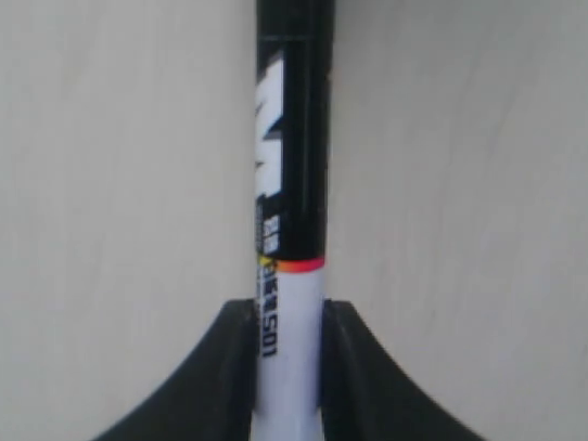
Depth reading at point column 348, row 92?
[A] 123 mm
[B] 242 mm
Answer:
A
Which is the closer of the two, point column 469, row 46 or point column 36, row 208?
[A] point column 469, row 46
[B] point column 36, row 208
Answer:
A
How far from point column 37, row 181 is point column 513, row 313?
[A] 136 mm
[B] 73 mm
Answer:
A
Less than 300 mm between the lens and point column 493, row 236?
[A] No
[B] Yes
Answer:
B
In this picture, how far from the camera is point column 202, row 230?
[A] 149 mm
[B] 78 mm
Answer:
A
Can you tell how far point column 513, row 313 is from the camera?
[A] 95 mm
[B] 137 mm
Answer:
B
Estimate the camera's range to point column 37, row 181.
[A] 55 mm
[B] 155 mm
[C] 92 mm
Answer:
B
